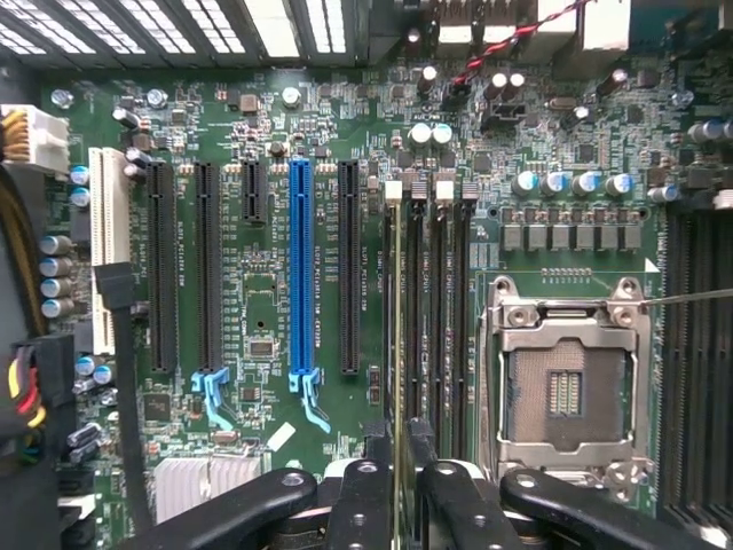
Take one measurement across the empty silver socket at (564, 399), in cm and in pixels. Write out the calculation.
Real span ≈ 7.6 cm
Opposite edges: (564, 299), (564, 470)
Span in pixels = 470 − 299 = 171 px
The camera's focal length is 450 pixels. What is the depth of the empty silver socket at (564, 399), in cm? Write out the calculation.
Distance = focal length × real span / span in pixels = 450 × 7.6 / 171 = 20.0 cm
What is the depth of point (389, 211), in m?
0.185
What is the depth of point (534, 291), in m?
0.199
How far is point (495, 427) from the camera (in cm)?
19.9
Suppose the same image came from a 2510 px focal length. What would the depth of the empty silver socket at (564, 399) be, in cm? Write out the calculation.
Distance = focal length × real span / span in pixels = 2510 × 7.6 / 171 = 111.6 cm
